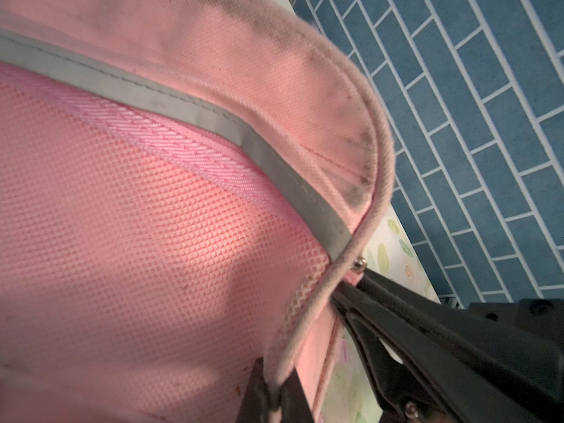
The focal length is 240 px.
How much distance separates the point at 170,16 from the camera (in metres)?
0.087

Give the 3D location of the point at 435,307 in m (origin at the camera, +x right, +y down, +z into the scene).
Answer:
(0.057, 0.034, 0.089)

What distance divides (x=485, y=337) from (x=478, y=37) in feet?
1.613

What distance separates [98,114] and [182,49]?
0.037 metres

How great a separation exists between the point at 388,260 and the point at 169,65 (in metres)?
0.424

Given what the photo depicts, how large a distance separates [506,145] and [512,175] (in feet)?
0.159

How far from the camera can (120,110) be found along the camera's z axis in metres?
0.083

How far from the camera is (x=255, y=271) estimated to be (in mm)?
90

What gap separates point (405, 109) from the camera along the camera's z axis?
0.494m

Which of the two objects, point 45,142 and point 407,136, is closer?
point 45,142

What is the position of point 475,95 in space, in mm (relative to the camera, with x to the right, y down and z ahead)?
(319, -177, 423)

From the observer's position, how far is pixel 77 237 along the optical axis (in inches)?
3.22

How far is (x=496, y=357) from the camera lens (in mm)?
81

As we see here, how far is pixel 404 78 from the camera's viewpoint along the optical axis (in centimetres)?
48.2

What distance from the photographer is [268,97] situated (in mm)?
84

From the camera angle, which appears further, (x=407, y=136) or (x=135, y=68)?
(x=407, y=136)

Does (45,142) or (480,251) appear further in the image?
(480,251)

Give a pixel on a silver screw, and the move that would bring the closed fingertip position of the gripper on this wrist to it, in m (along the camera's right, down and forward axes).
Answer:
[409,410], offset (0.063, 0.025, 0.013)
